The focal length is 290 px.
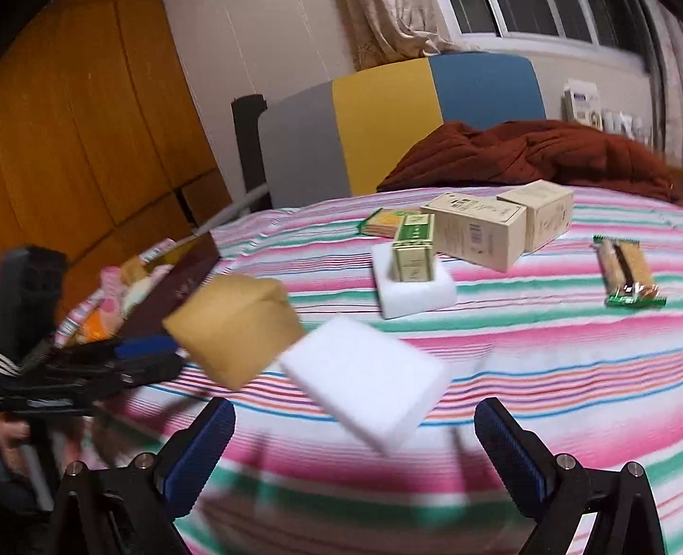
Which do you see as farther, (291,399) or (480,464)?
(291,399)

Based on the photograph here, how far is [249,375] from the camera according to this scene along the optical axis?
0.190 m

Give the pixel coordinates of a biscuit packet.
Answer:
(629, 275)

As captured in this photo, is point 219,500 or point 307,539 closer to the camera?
point 307,539

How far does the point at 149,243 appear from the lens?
1091 millimetres

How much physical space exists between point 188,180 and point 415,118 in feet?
3.718

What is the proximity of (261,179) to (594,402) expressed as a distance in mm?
1361

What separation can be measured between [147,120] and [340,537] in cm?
162.0

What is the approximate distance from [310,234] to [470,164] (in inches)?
10.75

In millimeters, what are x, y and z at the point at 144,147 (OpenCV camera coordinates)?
(-927, -646, 1034)

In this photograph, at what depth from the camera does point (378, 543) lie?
0.085 metres

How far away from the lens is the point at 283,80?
1.136 metres

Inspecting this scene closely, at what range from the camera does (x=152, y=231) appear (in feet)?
3.621

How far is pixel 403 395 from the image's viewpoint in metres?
0.132

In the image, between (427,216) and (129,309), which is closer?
(427,216)

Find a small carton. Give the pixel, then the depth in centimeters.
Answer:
[413, 255], 20.3 centimeters

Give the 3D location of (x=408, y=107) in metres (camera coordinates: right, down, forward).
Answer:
(0.215, -0.582, 0.842)

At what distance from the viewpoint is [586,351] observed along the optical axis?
131mm

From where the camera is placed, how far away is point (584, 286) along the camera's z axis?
0.180m
